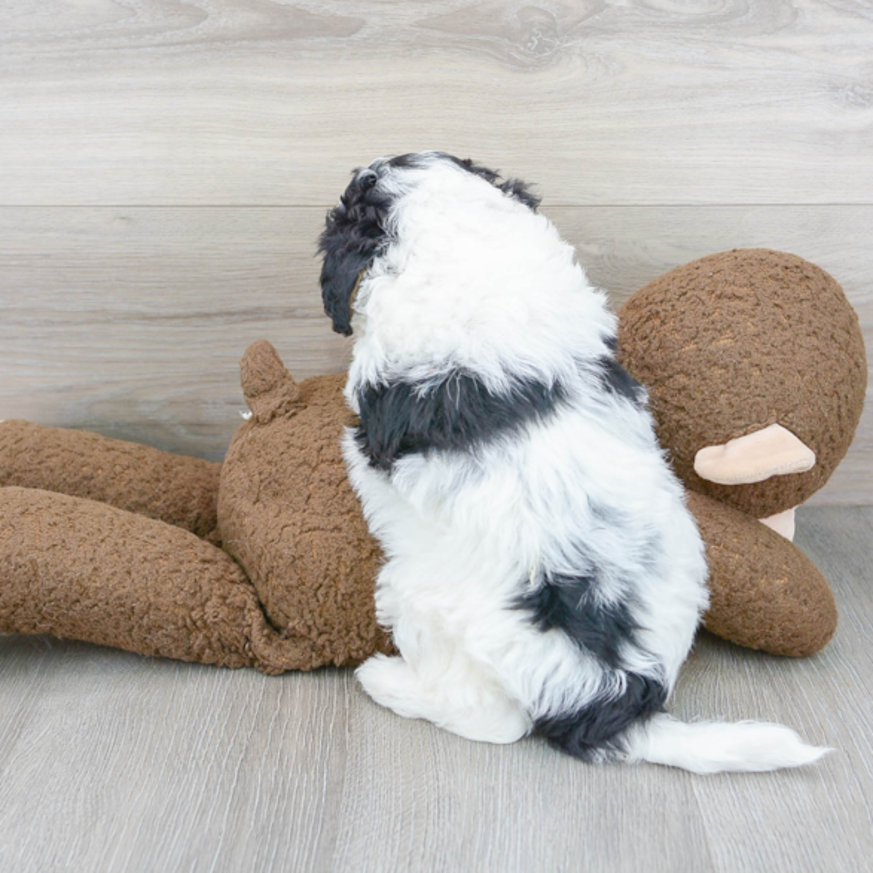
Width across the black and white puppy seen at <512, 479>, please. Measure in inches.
Approximately 5.2 inches

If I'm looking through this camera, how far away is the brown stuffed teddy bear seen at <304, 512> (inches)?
Approximately 26.6 inches

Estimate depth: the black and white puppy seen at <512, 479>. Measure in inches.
Approximately 24.0 inches

